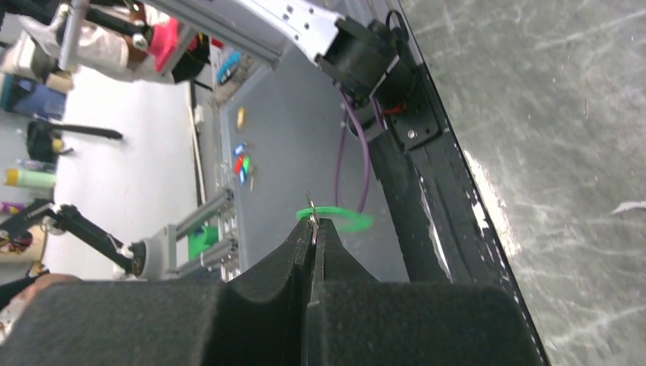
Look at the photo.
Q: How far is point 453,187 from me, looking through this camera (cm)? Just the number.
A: 41.3
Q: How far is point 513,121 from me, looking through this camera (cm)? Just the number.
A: 37.9
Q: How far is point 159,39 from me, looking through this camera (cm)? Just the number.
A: 118.1
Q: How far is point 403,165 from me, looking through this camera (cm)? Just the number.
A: 46.7
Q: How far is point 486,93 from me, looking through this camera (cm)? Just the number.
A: 40.7
